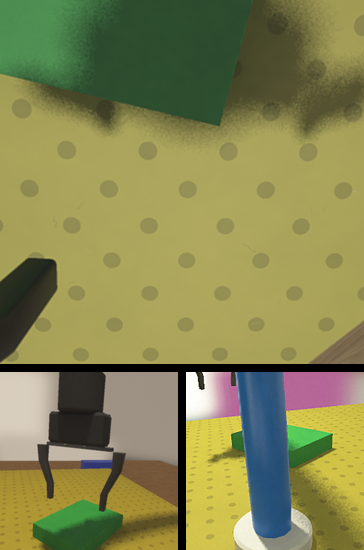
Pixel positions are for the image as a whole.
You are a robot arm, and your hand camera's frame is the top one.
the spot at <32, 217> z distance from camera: 25 centimetres
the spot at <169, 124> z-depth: 24 centimetres
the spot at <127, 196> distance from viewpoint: 25 centimetres
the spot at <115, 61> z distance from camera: 19 centimetres
